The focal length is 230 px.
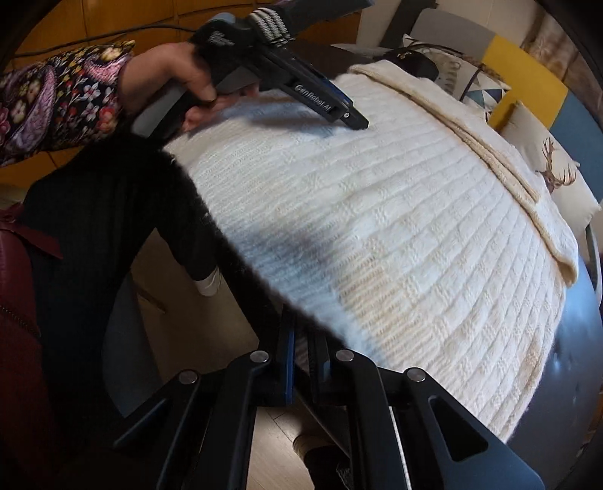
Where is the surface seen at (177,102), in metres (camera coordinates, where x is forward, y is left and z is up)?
(0.149, 0.102, 0.127)

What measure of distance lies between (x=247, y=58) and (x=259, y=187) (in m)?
0.097

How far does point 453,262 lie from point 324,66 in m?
0.460

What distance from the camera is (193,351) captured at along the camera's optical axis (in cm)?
68.1

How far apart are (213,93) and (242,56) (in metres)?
0.045

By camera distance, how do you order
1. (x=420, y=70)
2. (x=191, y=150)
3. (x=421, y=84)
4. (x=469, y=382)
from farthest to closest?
(x=420, y=70)
(x=421, y=84)
(x=191, y=150)
(x=469, y=382)

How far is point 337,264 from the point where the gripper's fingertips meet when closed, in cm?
3.7

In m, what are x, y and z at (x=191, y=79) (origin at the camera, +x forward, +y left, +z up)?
(0.129, 0.082, 0.133)

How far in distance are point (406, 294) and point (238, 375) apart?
106 mm

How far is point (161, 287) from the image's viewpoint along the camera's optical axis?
2.534 ft

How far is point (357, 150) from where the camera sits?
7.55 inches

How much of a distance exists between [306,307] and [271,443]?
2.334ft

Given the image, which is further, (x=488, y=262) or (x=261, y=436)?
(x=261, y=436)

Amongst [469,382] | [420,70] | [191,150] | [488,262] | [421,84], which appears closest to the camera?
[469,382]

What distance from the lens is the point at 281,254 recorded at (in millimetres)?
136

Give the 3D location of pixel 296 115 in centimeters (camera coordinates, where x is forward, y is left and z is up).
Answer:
(21.3, 0.1, 14.1)

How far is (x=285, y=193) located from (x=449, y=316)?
0.457 ft

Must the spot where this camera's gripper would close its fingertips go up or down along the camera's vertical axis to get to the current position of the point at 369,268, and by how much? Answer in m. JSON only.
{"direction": "up", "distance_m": 0.027}

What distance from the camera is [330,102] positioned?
15.7 cm

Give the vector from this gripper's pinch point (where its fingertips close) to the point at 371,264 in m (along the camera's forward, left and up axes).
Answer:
(0.008, -0.044, 0.029)

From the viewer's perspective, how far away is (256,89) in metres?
0.166

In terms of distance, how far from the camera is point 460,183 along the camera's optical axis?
0.636ft

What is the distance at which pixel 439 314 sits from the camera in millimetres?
123

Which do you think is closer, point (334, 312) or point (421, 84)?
point (334, 312)

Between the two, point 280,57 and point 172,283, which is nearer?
point 280,57

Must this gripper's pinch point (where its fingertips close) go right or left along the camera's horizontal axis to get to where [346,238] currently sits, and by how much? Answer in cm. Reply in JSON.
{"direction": "right", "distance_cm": 3.0}

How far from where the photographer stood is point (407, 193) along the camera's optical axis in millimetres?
172
